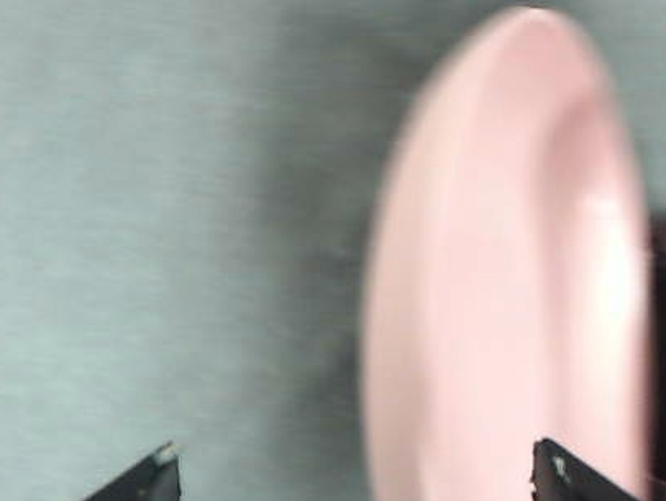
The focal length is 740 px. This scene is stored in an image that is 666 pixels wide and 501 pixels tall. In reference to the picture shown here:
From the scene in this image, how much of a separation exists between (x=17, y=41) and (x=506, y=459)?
0.888 feet

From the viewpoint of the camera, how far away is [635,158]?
1.071ft

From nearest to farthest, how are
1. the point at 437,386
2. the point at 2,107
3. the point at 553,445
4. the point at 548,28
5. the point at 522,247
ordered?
the point at 553,445
the point at 437,386
the point at 548,28
the point at 522,247
the point at 2,107

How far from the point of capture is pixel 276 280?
319mm

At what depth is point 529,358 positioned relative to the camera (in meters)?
0.26

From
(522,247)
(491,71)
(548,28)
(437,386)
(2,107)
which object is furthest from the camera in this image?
(2,107)

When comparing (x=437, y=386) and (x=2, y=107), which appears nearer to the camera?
(x=437, y=386)

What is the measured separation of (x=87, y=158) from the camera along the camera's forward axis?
12.96 inches

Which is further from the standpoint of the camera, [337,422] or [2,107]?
[2,107]

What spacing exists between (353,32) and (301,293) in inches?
4.72

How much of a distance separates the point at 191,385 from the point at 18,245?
95 mm

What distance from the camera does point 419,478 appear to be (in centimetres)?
15.5

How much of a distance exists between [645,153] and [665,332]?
0.09 m

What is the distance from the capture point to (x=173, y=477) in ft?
0.39

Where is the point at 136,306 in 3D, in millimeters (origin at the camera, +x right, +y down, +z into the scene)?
(-83, 24, 318)

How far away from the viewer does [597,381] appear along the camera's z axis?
278 millimetres

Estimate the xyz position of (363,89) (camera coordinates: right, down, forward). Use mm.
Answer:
(14, -71, 334)

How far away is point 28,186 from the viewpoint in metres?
0.33

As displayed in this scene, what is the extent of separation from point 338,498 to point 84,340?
12.5cm

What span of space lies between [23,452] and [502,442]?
0.639ft

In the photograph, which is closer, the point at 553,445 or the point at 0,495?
the point at 553,445

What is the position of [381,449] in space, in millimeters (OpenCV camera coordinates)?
(11, 44, 164)

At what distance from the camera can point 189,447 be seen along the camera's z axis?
1.007 feet
